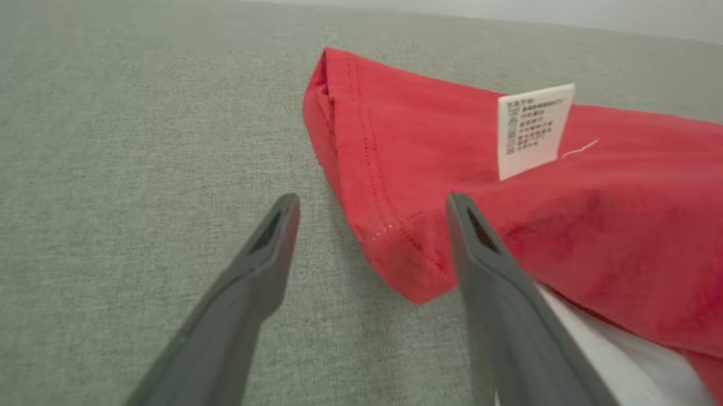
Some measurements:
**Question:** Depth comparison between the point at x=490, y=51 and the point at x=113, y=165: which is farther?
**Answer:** The point at x=490, y=51

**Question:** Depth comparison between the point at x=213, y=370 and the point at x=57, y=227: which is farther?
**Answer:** The point at x=57, y=227

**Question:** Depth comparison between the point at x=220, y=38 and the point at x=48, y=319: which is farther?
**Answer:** The point at x=220, y=38

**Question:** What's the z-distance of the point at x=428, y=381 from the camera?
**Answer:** 12.7 centimeters

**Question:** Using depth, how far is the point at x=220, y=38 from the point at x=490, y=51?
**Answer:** 19.4 centimeters

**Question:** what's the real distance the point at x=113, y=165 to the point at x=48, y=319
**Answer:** 6.5 centimeters

